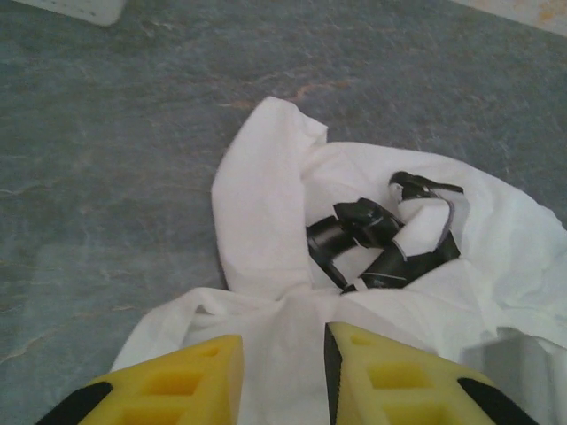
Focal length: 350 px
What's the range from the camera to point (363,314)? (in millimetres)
231 millimetres
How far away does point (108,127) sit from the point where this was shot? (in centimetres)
31.5 centimetres
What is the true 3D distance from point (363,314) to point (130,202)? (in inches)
8.2 inches
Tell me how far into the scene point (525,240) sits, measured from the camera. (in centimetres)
37.0 centimetres
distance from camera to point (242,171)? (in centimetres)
31.8 centimetres
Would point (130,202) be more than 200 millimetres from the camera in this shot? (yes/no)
Yes
